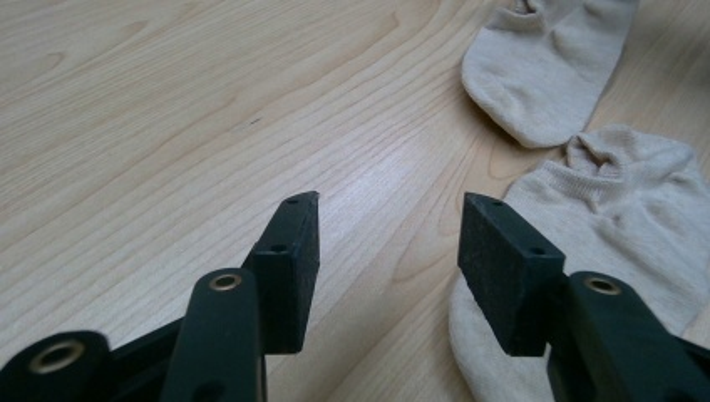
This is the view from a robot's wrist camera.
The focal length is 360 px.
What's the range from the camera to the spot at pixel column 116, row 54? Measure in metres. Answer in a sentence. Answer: I'd say 0.209 metres.
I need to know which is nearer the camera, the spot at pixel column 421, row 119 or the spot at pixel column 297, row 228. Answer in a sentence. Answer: Pretty sure it's the spot at pixel column 297, row 228.
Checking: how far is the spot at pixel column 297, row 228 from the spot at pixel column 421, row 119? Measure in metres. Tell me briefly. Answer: roughly 0.137 metres
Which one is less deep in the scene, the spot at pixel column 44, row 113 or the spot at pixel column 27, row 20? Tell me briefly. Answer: the spot at pixel column 44, row 113
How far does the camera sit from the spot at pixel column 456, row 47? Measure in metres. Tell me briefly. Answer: Estimated at 0.240 metres.
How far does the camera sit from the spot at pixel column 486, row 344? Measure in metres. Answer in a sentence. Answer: It's 0.135 metres away.
